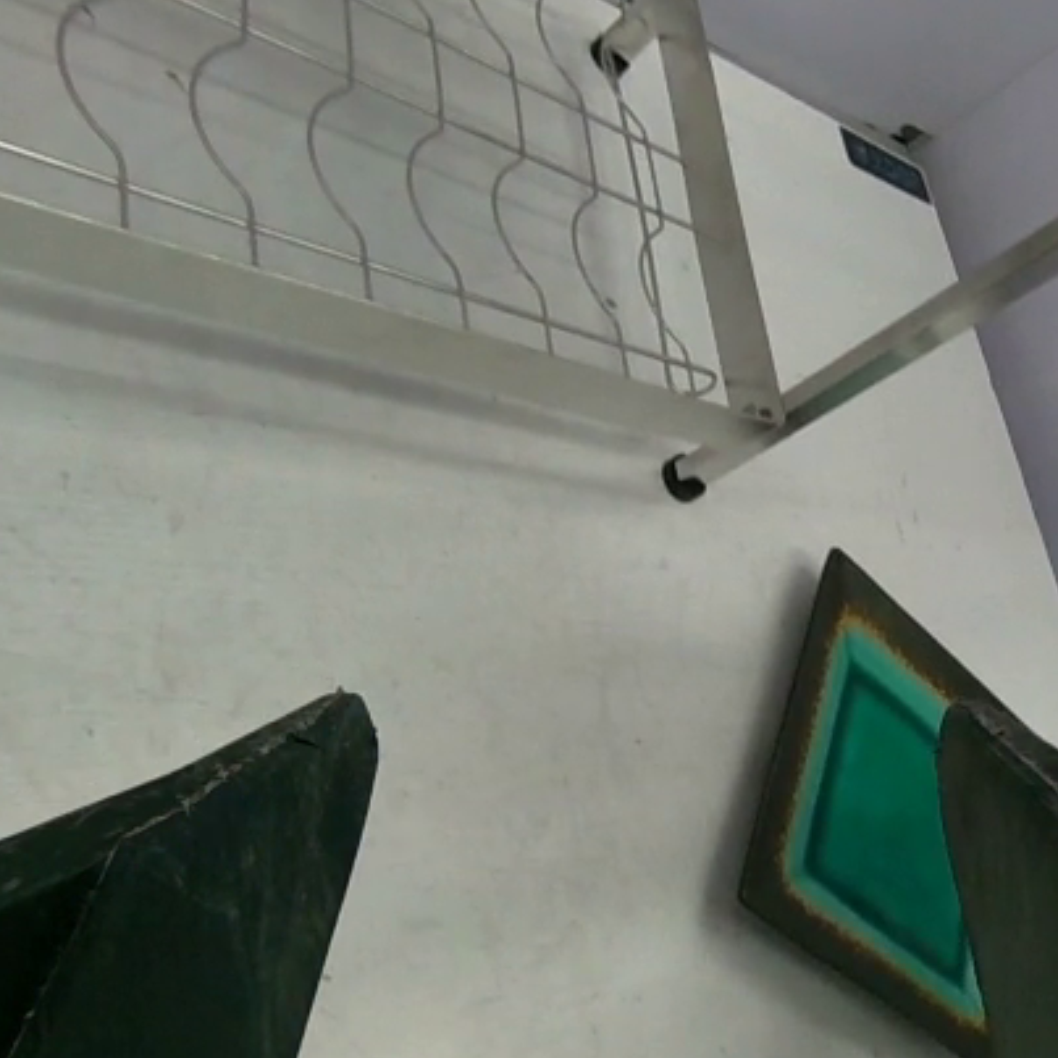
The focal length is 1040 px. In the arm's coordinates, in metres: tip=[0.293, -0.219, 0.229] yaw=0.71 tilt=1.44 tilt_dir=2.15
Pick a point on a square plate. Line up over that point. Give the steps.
Square plate: at (849, 865)
Where the gripper would land: (147, 929)
Gap right in the image: about 0.293 m
Gap up in the image: about 0.069 m
Image right, in the arm's axes = (cos(yaw), sin(yaw)) = (cos(0.71), sin(0.71)) = (0.758, 0.652)
Image up, in the arm's axes = (-sin(yaw), cos(yaw)) = (-0.652, 0.758)
Move = gap right * image right + gap up * image up = 0.293 * (0.758, 0.652) + 0.069 * (-0.652, 0.758) = (0.177, 0.243) m
New position = tip + move = (0.293, -0.219) + (0.177, 0.243) = (0.470, 0.024) m
Distance to move = sqrt(0.177^2 + 0.243^2) = 0.301 m
Lined up before moving (within 0.02 m)? 0.301 >= 0.02, so no
